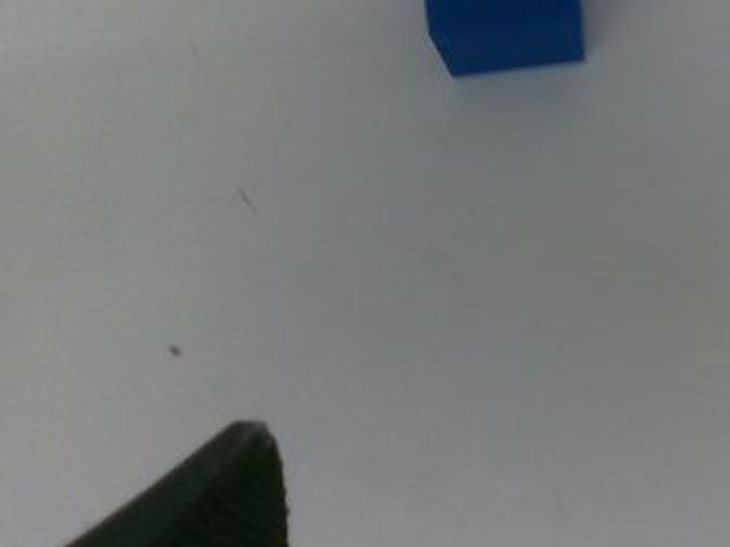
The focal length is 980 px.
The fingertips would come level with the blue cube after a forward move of 21.4 cm.
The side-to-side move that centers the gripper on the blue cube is 1.2 cm left.
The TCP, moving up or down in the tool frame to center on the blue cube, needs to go 3.0 cm up.
